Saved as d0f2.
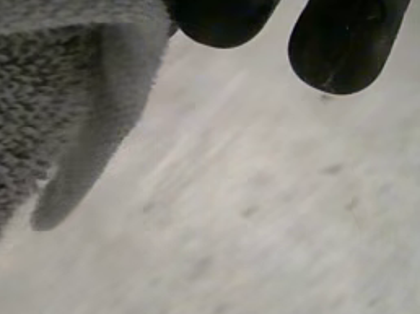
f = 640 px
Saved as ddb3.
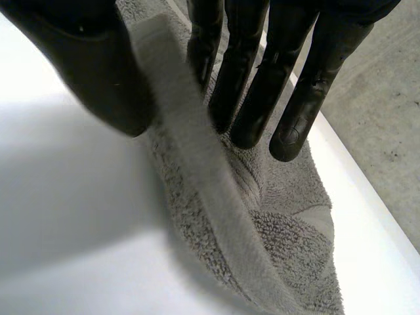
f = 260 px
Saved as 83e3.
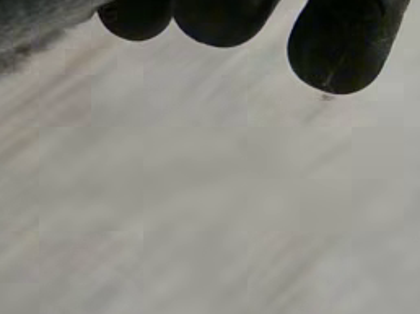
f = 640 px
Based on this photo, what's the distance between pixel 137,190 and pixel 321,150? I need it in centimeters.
Close to 19.1 centimetres.
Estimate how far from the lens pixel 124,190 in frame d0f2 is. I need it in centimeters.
About 69.3 centimetres from the camera.
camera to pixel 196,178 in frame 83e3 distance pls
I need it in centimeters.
It's 62.0 centimetres away.
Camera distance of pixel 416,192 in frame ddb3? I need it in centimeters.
55.6 centimetres, roughly.
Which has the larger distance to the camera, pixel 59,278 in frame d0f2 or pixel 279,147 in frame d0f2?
Pixel 279,147 in frame d0f2, I'd say.
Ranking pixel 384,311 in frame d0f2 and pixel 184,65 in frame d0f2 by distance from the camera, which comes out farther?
Pixel 184,65 in frame d0f2 is further away.
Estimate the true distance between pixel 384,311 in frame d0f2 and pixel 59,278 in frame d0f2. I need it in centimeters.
Straight line: 33.7 centimetres.
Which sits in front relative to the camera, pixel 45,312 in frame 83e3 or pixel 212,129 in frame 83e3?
The closer one is pixel 45,312 in frame 83e3.
